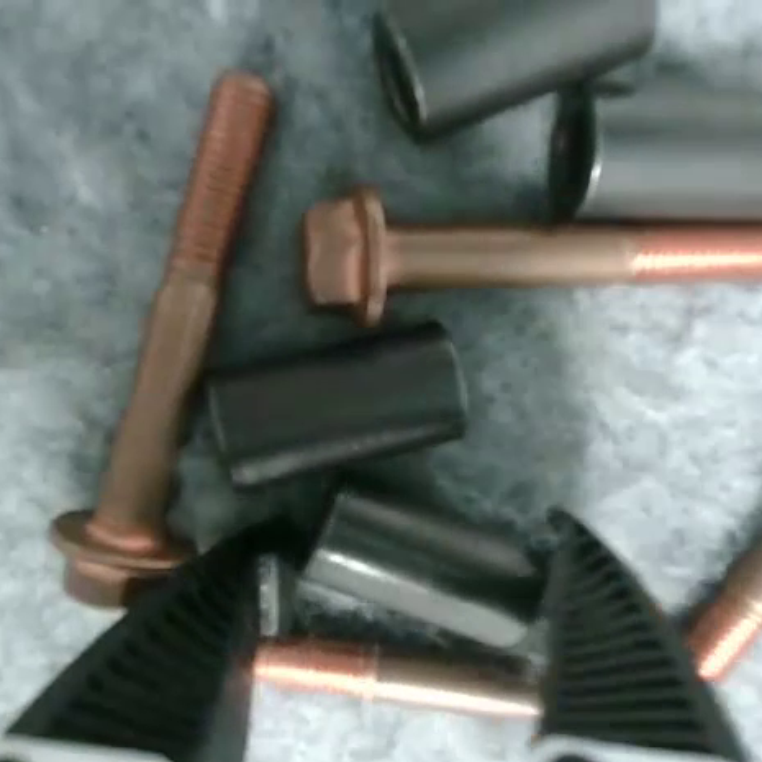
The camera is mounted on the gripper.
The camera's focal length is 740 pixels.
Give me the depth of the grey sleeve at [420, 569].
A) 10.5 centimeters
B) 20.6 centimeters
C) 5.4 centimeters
A
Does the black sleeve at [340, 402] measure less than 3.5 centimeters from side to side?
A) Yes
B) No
A
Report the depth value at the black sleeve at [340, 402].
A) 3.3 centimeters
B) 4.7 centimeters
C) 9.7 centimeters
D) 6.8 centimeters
C
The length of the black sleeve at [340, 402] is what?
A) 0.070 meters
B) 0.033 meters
B
